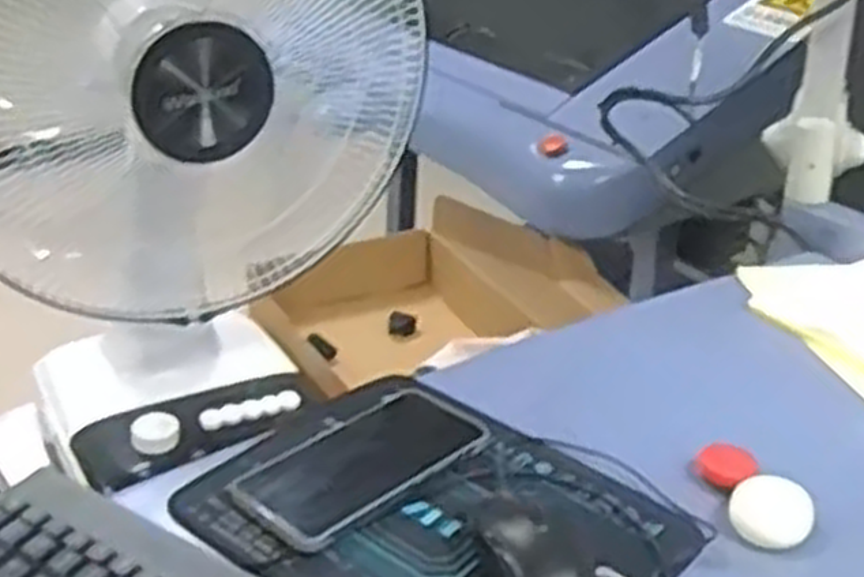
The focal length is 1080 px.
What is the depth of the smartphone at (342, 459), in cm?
67.2
